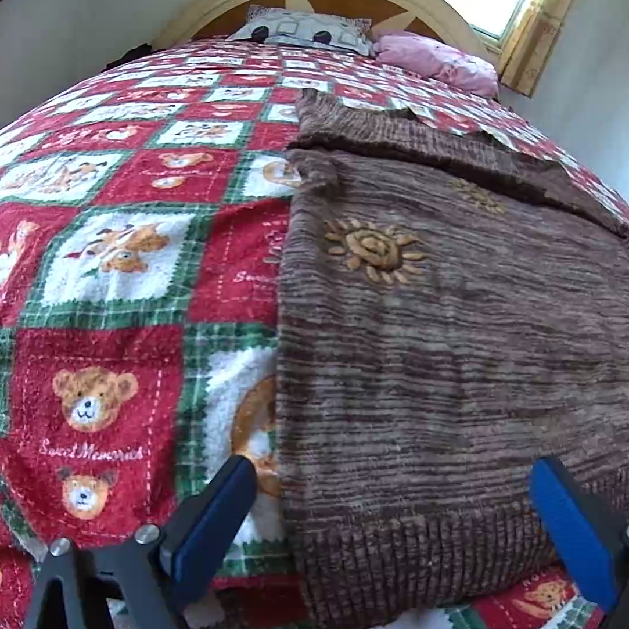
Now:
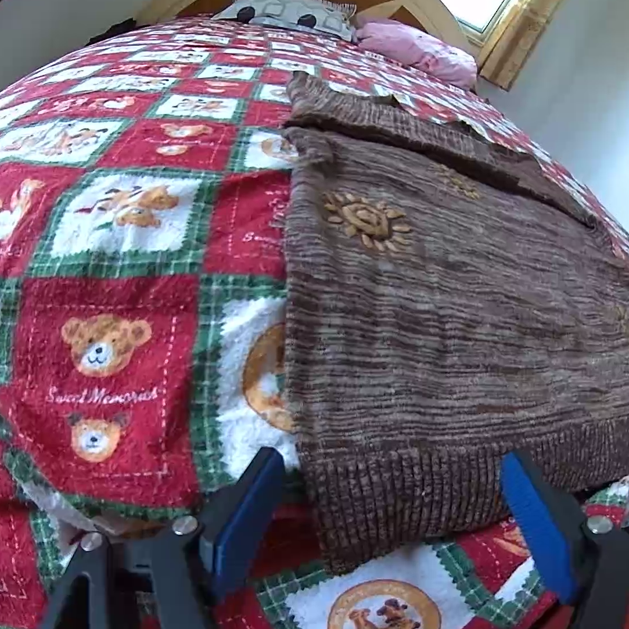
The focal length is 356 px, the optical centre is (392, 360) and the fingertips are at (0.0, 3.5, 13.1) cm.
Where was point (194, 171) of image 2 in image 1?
[188, 204]
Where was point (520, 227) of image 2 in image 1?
[548, 244]
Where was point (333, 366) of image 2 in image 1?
[329, 423]
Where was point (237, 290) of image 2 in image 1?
[223, 340]
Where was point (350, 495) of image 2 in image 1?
[343, 567]
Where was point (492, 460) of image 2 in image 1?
[512, 521]
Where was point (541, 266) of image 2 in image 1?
[572, 286]
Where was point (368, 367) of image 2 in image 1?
[370, 422]
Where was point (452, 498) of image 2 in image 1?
[465, 565]
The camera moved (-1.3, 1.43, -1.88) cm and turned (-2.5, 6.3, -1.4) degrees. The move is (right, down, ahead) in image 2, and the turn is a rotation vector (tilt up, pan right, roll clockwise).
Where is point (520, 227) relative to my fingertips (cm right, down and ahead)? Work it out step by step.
Match in image 1: (548, 244)
Lens distortion: too large to triangulate
Depth ≈ 29.6 cm
Right of the camera ≈ 11.8 cm
Down from the camera ≈ -12.2 cm
Offset = (right, down, depth) - fingertips = (11.8, -12.2, 29.6) - (0.0, 3.5, 13.1) = (11.8, -15.7, 16.5) cm
Between the fingers? no
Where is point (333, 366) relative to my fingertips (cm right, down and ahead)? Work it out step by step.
Match in image 1: (329, 423)
Lens distortion: small
With the camera's turn undone = (329, 423) rotated by (2.5, -6.3, 1.4) degrees = (287, 406)
Disparity in x = 287 - 333 = -46 px
Pixels from centre = 287 - 392 = -105 px
Depth = (focal length × move right - pixels from centre × move ahead) / disparity = (356 × (-1.3) - (-105) × (-1.88)) / (-46) = (-462.8 - 197.4) / (-46) = -660.2 / (-46) = 14.4 cm
Right of the camera = (x - centre x) × depth / focal length = (333 - 392) × 14.4 / 356 = -2.4 cm
Down from the camera = (y - centre y) × depth / focal length = (366 - 360) × 14.4 / 356 = 0.2 cm
Offset = (right, down, depth) - fingertips = (-2.4, 0.2, 14.4) - (0.0, 3.5, 13.1) = (-2.4, -3.3, 1.3) cm
Between the fingers? no
